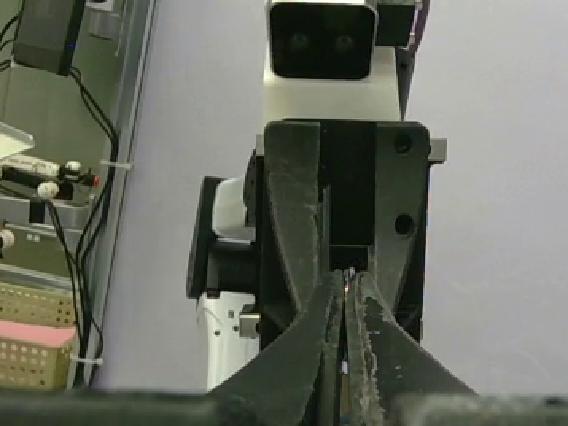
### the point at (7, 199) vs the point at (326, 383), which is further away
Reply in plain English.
Comparing the point at (326, 383) and the point at (7, 199), the more distant object is the point at (7, 199).

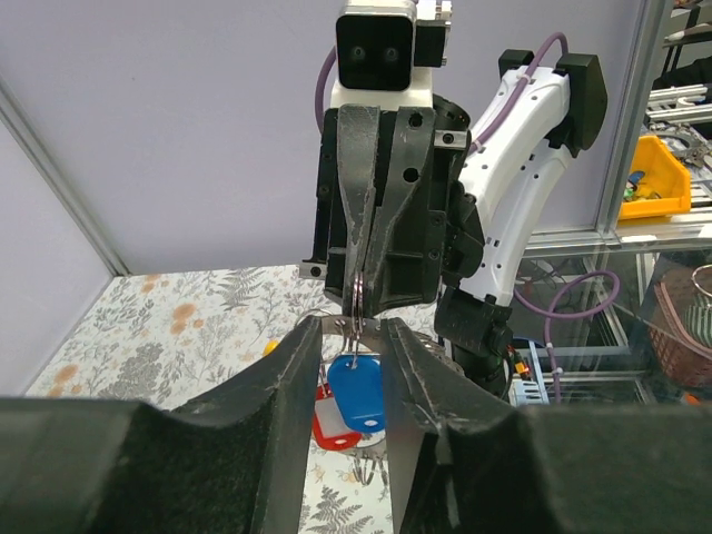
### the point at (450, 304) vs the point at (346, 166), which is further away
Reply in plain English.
Comparing the point at (346, 166) and the point at (450, 304), the more distant object is the point at (450, 304).

